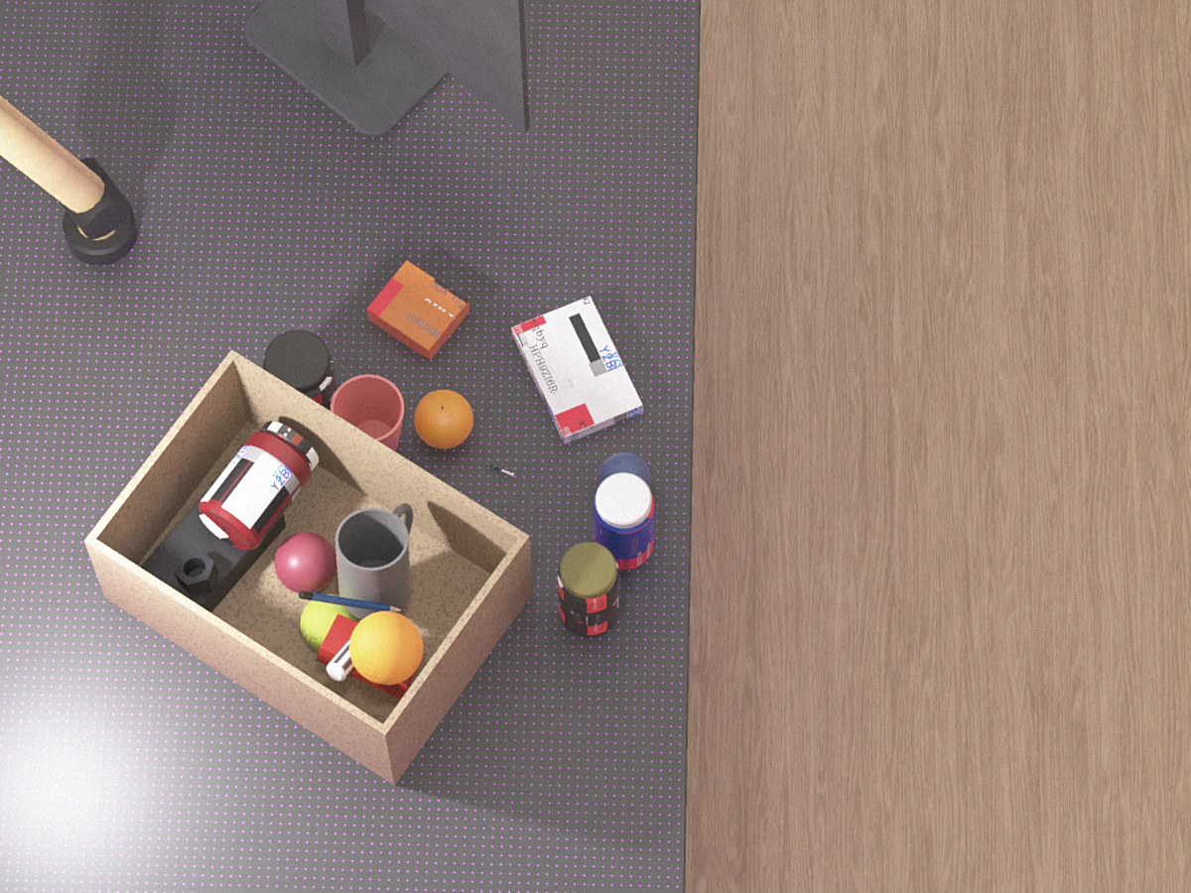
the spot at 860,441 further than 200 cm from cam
yes
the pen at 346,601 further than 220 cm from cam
yes
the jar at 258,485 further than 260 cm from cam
yes
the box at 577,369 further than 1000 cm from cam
no
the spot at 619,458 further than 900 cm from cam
no
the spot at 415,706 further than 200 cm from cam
yes
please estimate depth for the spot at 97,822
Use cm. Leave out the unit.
402
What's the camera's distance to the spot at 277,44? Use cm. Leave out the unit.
436
